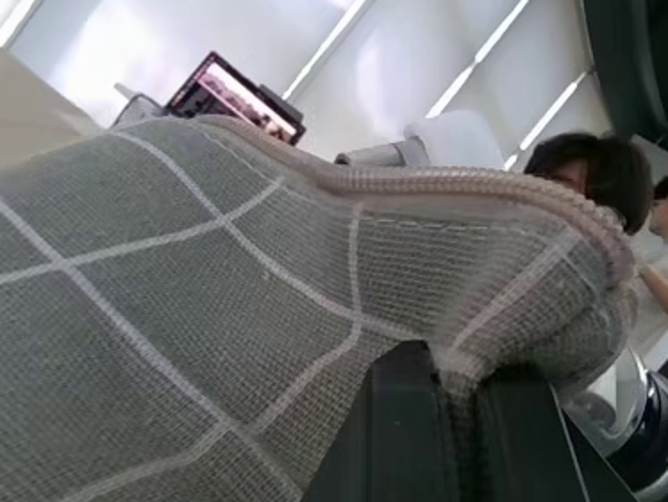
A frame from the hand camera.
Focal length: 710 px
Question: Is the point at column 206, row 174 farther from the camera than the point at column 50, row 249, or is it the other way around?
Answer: The point at column 206, row 174

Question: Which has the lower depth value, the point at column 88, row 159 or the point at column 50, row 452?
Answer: The point at column 50, row 452

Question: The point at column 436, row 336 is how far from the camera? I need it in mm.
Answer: 90mm

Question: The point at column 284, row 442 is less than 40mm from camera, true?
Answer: Nope

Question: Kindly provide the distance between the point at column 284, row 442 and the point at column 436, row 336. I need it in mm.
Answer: 29mm

